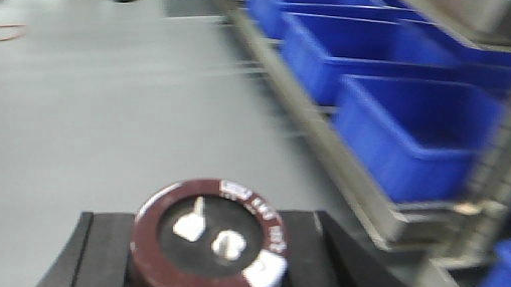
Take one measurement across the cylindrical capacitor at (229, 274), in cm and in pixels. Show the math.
True span ≈ 2.9 cm
Edge pixels: (132, 274), (283, 274)
Span in the image = 283 − 132 = 151 px
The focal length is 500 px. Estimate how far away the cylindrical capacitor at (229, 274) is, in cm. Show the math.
Depth = focal length × true span ÷ span in the image = 500 × 2.9 ÷ 151 = 9.6 cm
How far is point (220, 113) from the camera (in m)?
2.000
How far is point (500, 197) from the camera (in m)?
1.070
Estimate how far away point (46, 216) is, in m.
1.509
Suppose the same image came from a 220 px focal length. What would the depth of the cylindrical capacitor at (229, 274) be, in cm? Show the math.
Depth = focal length × true span ÷ span in the image = 220 × 2.9 ÷ 151 = 4.2 cm
